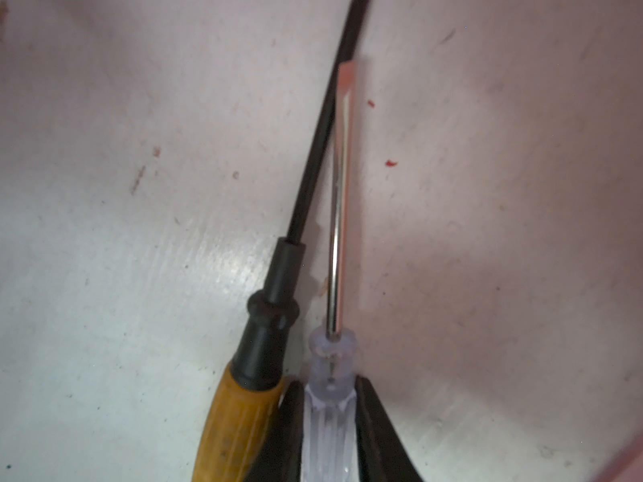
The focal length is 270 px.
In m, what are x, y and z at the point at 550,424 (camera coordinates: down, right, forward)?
(0.058, 0.078, 0.091)

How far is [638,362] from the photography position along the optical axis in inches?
3.23

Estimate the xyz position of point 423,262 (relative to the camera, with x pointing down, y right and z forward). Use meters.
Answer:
(0.006, 0.031, 0.083)

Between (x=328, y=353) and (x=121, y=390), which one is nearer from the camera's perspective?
(x=328, y=353)

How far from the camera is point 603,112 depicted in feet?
0.224

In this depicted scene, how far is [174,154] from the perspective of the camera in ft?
0.275

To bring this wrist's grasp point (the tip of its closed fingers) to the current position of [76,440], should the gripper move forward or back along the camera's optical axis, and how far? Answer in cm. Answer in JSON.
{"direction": "forward", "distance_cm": 2.4}

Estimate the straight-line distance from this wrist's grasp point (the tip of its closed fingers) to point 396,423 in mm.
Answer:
30

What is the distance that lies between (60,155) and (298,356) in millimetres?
100

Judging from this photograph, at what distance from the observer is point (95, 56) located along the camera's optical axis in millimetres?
80

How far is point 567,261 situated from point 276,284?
0.280 ft

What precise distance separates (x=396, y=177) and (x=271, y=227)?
1.60 inches

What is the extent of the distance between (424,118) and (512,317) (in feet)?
0.208

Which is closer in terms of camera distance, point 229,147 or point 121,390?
point 229,147

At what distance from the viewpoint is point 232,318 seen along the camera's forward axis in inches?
3.74

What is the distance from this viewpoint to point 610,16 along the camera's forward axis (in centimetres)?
6.4

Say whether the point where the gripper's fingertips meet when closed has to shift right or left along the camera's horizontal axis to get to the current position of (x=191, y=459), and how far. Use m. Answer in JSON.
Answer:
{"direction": "left", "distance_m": 0.054}

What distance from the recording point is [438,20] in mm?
68

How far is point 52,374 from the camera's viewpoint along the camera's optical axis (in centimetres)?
11.1

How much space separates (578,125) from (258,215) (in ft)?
0.300

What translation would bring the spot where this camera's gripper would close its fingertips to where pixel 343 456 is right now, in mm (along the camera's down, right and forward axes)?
(20, 7, -1)

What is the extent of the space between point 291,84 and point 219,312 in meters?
0.073

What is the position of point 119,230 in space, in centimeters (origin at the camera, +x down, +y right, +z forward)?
(-0.3, -6.8, 9.2)

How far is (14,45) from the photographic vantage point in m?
0.082

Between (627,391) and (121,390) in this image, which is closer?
(627,391)
